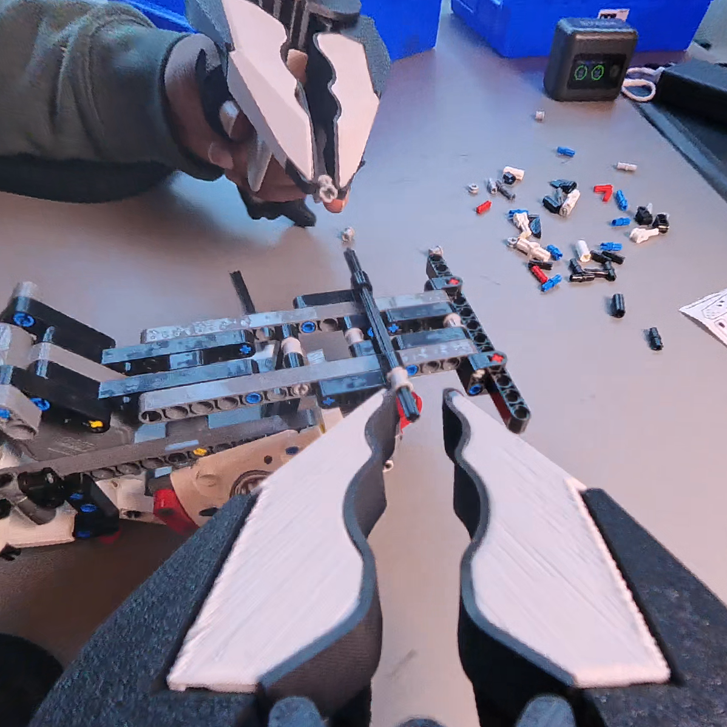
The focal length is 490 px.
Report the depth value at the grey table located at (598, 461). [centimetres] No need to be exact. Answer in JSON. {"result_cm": 22}
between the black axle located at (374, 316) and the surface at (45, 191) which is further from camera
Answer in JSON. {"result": "surface at (45, 191)"}
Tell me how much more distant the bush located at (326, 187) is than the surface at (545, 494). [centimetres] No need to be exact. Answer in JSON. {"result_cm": 12}
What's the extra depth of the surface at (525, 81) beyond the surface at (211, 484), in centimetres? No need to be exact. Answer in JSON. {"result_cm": 42}
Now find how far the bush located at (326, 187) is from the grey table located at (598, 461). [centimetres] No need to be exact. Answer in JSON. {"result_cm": 17}
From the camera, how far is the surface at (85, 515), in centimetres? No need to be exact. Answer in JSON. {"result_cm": 18}
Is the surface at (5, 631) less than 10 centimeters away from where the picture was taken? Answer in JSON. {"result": false}
